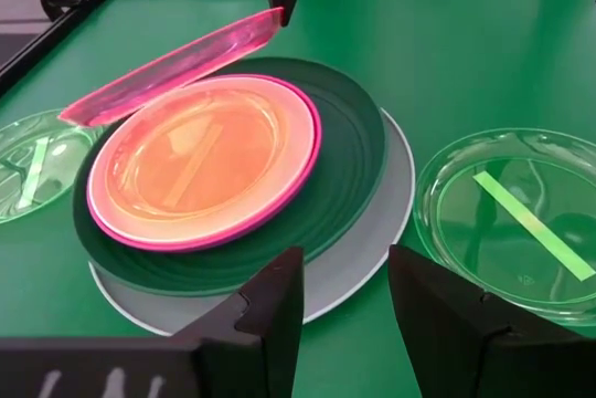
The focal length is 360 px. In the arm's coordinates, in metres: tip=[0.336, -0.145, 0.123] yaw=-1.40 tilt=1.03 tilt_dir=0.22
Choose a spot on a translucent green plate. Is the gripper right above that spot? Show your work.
Translucent green plate: at (536, 209)
Going straight down, the gripper lands at: (346, 370)
Gap right in the image ~ 0.141 m
Gap up in the image ~ 0.100 m
Image right, in the arm's axes = (cos(yaw), sin(yaw)) = (cos(-1.40), sin(-1.40)) = (0.170, -0.985)
Image up, in the arm's axes = (-sin(yaw), cos(yaw)) = (0.985, 0.170)
Move = gap right * image right + gap up * image up = 0.141 * (0.170, -0.985) + 0.100 * (0.985, 0.170) = (0.122, -0.122) m
New position = tip + move = (0.336, -0.145) + (0.122, -0.122) = (0.458, -0.267) m
Length of the move = sqrt(0.122**2 + (-0.122)**2) = 0.173 m
Lined up (within 0.02 m)? 0.173 >= 0.02, so no
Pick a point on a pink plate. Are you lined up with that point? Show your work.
Pink plate: at (205, 160)
Going straight down, the gripper lands at: (346, 370)
Gap right in the image ~ -0.108 m
Gap up in the image ~ 0.166 m
Image right, in the arm's axes = (cos(yaw), sin(yaw)) = (cos(-1.40), sin(-1.40)) = (0.170, -0.985)
Image up, in the arm's axes = (-sin(yaw), cos(yaw)) = (0.985, 0.170)
Move = gap right * image right + gap up * image up = -0.108 * (0.170, -0.985) + 0.166 * (0.985, 0.170) = (0.145, 0.135) m
New position = tip + move = (0.336, -0.145) + (0.145, 0.135) = (0.481, -0.010) m
Length of the move = sqrt(0.145**2 + 0.135**2) = 0.198 m
Lined up (within 0.02 m)? 0.198 >= 0.02, so no
